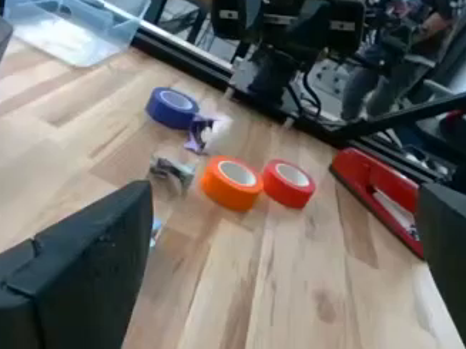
The roll at column 230, row 183 sits 34.9 centimeters from the gripper's fingertips.
